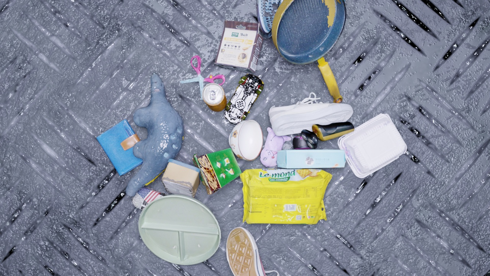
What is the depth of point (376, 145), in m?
0.969
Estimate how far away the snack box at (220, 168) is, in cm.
97.5
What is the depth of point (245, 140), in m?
0.951
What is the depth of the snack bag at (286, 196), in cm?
96.2
